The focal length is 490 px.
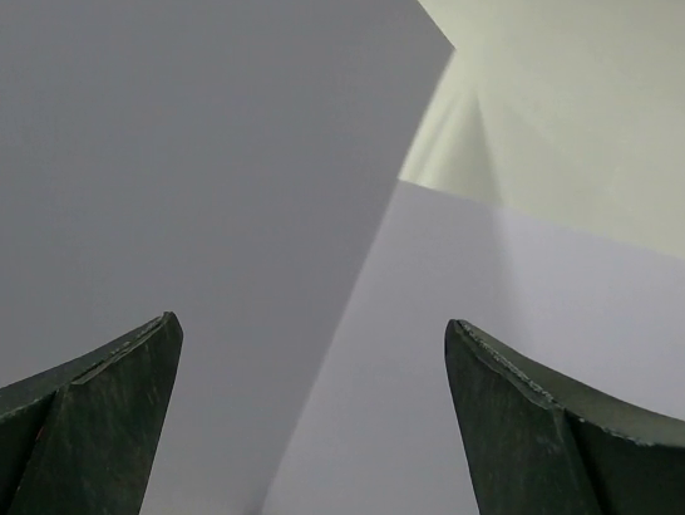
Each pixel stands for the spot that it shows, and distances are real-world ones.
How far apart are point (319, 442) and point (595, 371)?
603mm

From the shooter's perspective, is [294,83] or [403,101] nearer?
[294,83]

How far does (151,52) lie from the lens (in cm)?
68.1

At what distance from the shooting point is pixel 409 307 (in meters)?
1.055

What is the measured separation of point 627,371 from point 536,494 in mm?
823

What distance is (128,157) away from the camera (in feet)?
2.300

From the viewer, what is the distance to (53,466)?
0.081 meters

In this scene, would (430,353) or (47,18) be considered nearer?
(47,18)

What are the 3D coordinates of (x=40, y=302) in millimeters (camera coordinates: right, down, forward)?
(-424, 63, 672)

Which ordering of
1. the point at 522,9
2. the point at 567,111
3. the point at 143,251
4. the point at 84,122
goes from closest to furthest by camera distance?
1. the point at 84,122
2. the point at 143,251
3. the point at 567,111
4. the point at 522,9

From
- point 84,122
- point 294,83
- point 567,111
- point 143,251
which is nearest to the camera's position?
point 84,122

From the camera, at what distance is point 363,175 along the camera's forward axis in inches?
42.27

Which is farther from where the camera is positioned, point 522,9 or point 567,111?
point 522,9

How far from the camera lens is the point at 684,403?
72.4 centimetres

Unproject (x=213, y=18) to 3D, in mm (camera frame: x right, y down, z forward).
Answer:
(-193, -357, 734)

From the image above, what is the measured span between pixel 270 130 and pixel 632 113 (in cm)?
75.5

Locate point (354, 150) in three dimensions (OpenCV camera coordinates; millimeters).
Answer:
(24, -223, 1032)

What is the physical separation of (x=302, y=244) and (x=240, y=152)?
9.67 inches

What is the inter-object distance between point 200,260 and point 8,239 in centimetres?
28.9

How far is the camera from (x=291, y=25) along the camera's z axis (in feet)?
2.740

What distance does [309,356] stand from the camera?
111.9 cm

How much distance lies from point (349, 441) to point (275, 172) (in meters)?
0.593

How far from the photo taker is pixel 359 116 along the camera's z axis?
1.012 meters
